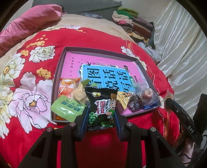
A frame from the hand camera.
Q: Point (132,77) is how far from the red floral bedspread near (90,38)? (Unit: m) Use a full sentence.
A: The estimated distance from point (132,77) to the red floral bedspread near (90,38) is 0.292 meters.
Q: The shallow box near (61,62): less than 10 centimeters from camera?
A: nope
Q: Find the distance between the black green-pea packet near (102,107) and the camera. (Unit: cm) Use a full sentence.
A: The distance from the camera to the black green-pea packet near (102,107) is 10.0 centimeters.
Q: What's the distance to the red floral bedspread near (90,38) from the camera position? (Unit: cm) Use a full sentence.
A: From the viewpoint of this photo, the red floral bedspread near (90,38) is 35.8 centimeters away.
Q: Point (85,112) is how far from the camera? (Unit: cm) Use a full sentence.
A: The camera is separated from point (85,112) by 9.8 centimeters.
